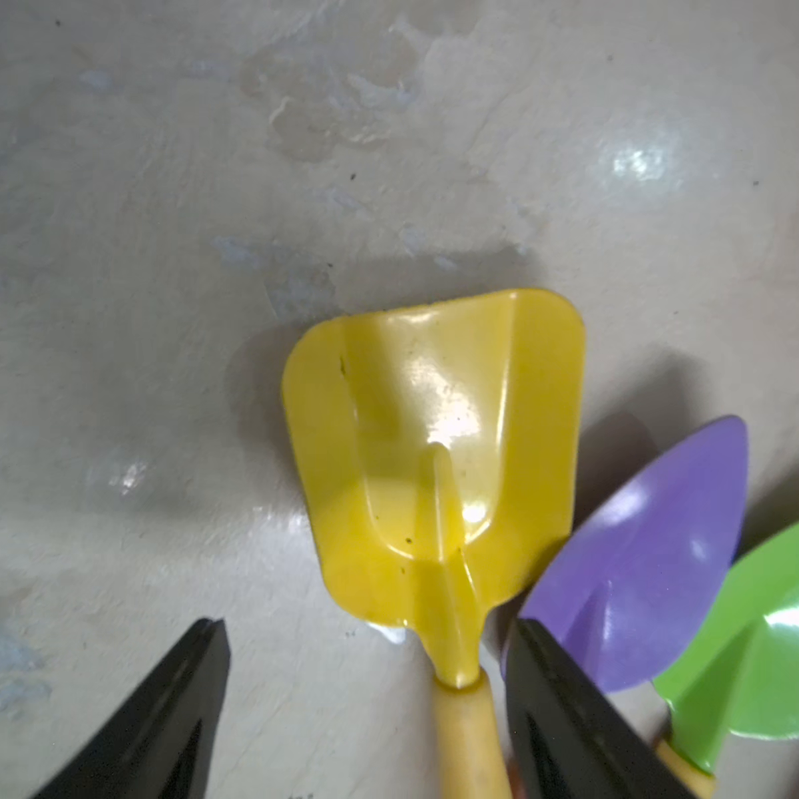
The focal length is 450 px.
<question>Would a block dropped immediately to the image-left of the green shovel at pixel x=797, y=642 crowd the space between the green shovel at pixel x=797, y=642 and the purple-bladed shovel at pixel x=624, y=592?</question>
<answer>Yes</answer>
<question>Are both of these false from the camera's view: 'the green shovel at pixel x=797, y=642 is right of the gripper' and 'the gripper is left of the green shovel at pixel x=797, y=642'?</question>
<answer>No</answer>
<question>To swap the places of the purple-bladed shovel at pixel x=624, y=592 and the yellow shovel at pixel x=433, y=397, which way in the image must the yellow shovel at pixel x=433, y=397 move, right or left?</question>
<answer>Right</answer>
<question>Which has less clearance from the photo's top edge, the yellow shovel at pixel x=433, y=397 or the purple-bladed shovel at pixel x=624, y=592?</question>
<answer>The yellow shovel</answer>
